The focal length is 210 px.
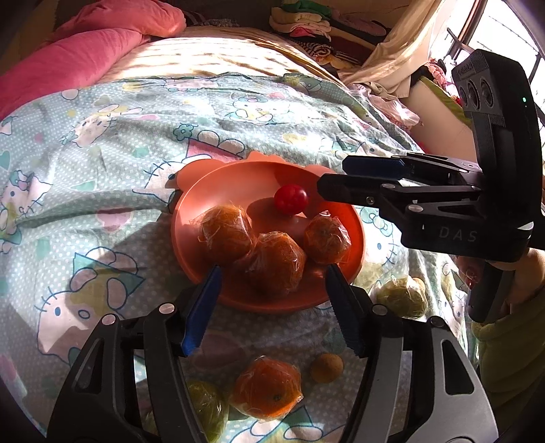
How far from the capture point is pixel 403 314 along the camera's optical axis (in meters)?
0.141

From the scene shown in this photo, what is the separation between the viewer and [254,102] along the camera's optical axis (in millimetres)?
309

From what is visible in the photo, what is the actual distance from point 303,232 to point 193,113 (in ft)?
0.672

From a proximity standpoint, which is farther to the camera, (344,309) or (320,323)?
(320,323)

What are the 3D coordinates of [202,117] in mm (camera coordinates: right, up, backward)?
(-88, 129, -236)

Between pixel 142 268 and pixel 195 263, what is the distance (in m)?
0.043

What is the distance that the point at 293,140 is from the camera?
0.838ft

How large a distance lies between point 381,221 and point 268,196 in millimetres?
125

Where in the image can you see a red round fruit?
[291,199]

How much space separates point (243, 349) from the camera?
0.116 meters

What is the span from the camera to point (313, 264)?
0.163 metres

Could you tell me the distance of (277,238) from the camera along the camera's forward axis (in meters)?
0.140

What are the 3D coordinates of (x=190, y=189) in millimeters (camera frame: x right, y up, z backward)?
(-65, 23, -157)

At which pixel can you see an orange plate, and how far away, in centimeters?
(218, 190), 17.5 centimeters

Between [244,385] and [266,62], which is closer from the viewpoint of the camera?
[244,385]

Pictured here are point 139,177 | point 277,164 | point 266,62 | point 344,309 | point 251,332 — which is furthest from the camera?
point 266,62

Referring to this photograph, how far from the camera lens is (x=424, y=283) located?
0.185m

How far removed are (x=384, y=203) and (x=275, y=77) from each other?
0.439 meters

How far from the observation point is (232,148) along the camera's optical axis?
204mm

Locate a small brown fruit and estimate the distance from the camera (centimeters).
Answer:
[326, 367], 11.5 centimeters
